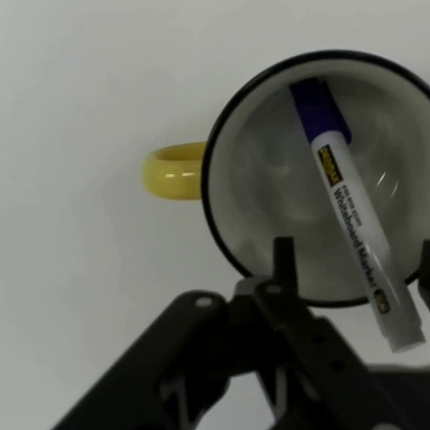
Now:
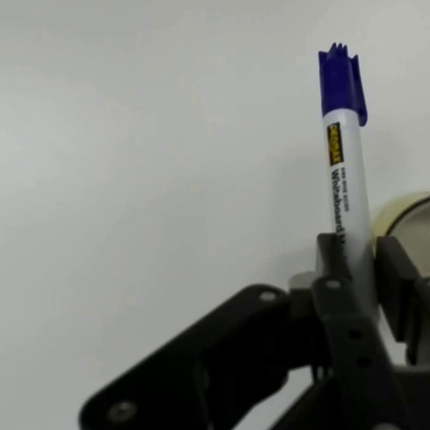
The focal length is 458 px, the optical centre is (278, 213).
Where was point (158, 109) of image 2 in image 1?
out of view
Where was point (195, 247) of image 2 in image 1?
out of view
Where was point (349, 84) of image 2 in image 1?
moved
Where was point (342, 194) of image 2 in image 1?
moved
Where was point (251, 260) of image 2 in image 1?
[65, 161]
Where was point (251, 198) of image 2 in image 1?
[58, 60]
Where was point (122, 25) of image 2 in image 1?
out of view
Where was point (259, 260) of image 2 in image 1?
[78, 161]
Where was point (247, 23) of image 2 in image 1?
out of view
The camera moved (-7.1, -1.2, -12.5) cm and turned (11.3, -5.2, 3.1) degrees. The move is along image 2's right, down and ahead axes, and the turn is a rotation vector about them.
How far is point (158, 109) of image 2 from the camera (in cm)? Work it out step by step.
Match in image 1: out of view, so can't triangulate
Estimated depth ≈ 37.6 cm
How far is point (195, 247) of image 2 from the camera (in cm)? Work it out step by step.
Match in image 1: out of view, so can't triangulate
Estimated depth ≈ 38.8 cm
